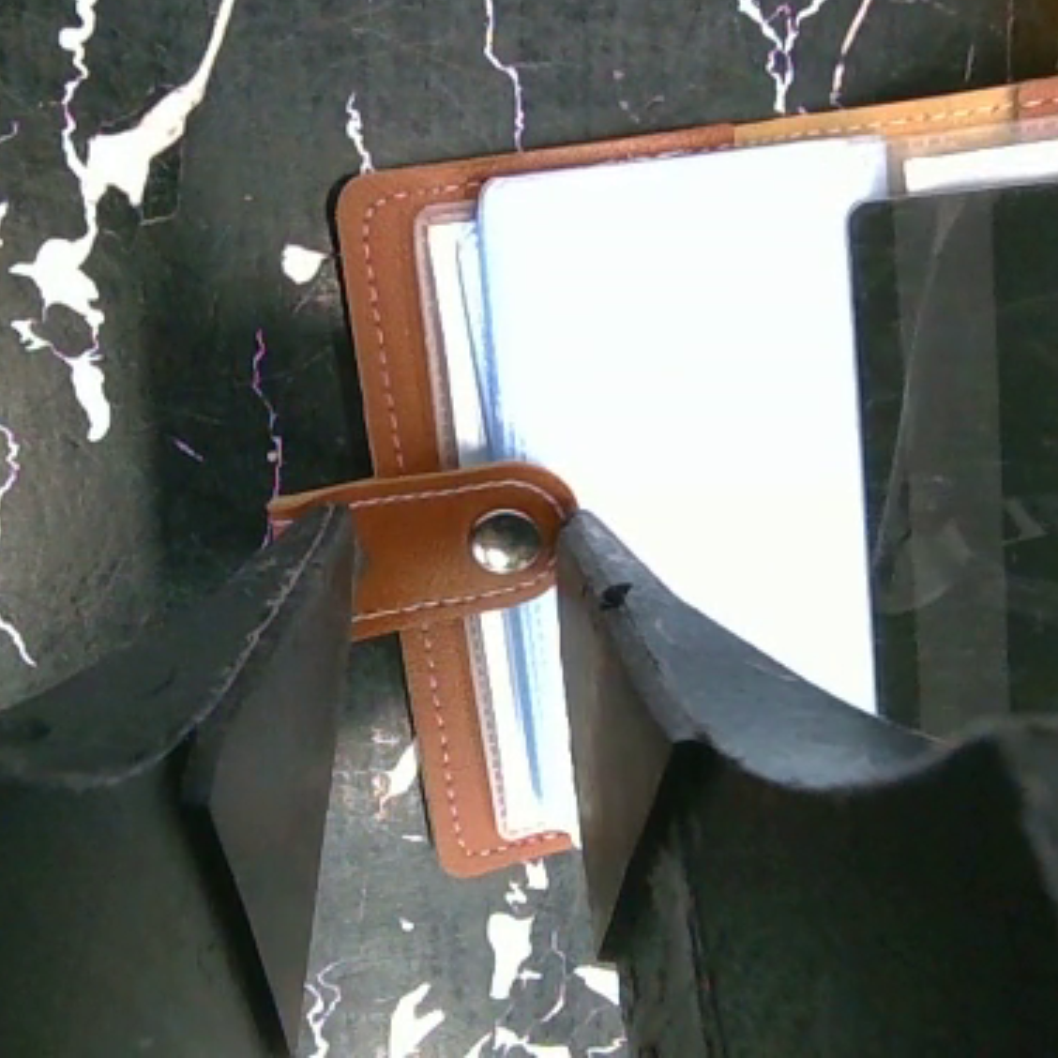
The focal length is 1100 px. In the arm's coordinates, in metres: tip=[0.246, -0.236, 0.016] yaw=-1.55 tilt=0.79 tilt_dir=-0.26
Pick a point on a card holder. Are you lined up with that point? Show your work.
Card holder: pixel (386, 206)
Spot straight below the gripper: (448, 535)
Gap right in the picture: about -0.007 m
Gap up in the picture: about 0.044 m
Picture right, in the arm's axes = (cos(yaw), sin(yaw)) = (cos(-1.55), sin(-1.55)) = (0.021, -1.000)
Picture up, in the arm's axes = (-sin(yaw), cos(yaw)) = (1.000, 0.021)
Move = gap right * picture right + gap up * picture up = -0.007 * (0.021, -1.000) + 0.044 * (1.000, 0.021) = (0.044, 0.008) m
Target = tip + move = (0.246, -0.236) + (0.044, 0.008) = (0.290, -0.228) m
Length of the move = sqrt(0.044^2 + 0.008^2) = 0.045 m
Lined up (within 0.02 m)? 0.045 >= 0.02, so no
